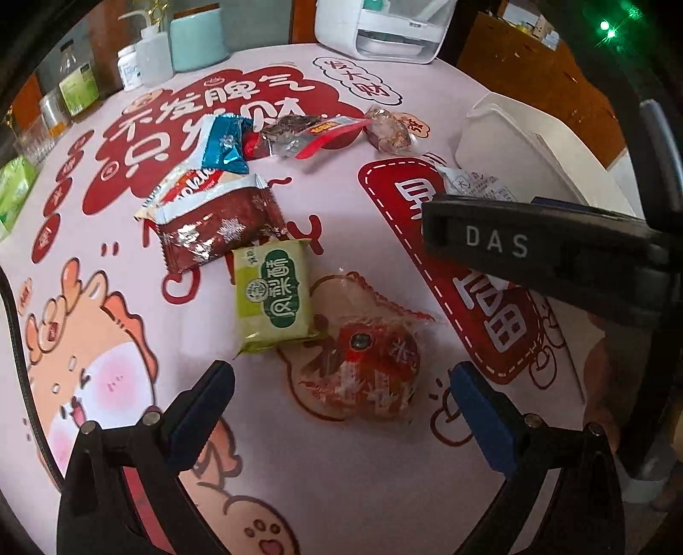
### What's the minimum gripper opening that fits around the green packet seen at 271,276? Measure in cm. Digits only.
4

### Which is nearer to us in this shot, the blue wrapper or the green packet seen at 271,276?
green packet

